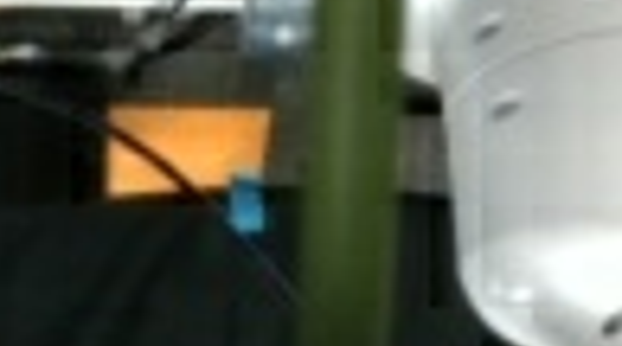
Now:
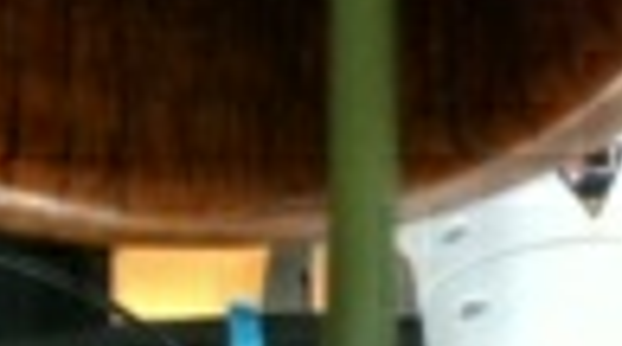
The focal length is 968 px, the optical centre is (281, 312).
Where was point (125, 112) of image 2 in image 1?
out of view
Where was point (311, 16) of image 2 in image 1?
out of view
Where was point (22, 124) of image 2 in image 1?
out of view
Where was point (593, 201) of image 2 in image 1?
out of view
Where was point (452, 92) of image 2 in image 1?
out of view
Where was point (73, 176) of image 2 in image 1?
out of view
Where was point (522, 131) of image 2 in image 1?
out of view
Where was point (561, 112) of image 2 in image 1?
out of view
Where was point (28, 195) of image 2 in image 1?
out of view
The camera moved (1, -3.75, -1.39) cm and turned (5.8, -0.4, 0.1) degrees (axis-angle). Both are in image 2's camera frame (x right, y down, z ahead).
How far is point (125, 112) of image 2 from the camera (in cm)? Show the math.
In image 1: out of view, so can't triangulate
Depth by eye ~ 10.7 cm
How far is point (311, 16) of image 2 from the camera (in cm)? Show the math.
In image 1: out of view, so can't triangulate
Depth by eye ~ 11.1 cm
